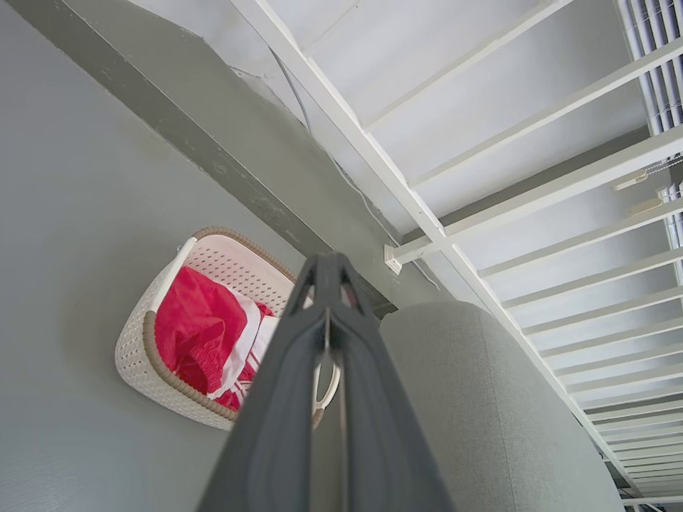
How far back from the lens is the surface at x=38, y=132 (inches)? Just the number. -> 17.4
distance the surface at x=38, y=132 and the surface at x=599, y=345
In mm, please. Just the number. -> 1654
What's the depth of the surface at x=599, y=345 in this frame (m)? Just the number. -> 1.283
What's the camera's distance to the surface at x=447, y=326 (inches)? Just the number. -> 26.9
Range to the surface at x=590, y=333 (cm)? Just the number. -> 131.3
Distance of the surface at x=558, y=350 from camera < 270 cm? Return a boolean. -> True
